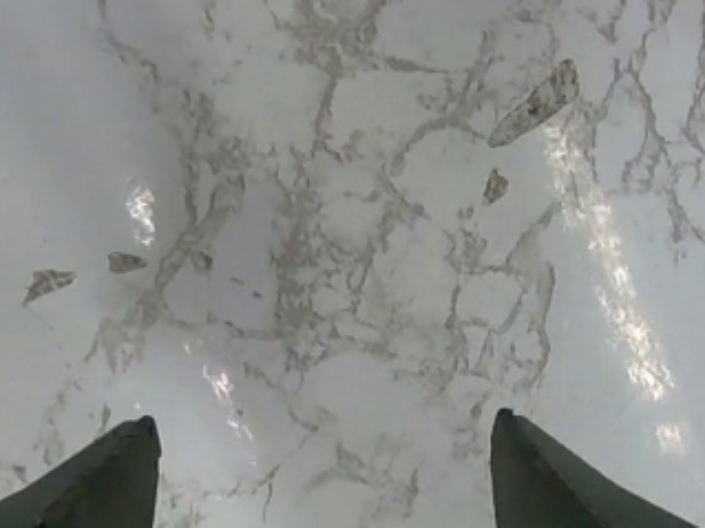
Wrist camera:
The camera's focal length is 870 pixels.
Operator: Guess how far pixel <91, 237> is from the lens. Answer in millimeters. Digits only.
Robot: 210
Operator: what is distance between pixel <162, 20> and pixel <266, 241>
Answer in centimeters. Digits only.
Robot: 5.6
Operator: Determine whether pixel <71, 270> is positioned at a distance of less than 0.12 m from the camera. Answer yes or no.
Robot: No.
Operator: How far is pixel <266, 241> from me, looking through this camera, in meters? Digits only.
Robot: 0.214
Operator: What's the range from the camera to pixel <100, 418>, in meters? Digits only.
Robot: 0.220
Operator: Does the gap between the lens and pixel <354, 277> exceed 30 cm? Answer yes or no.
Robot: No.
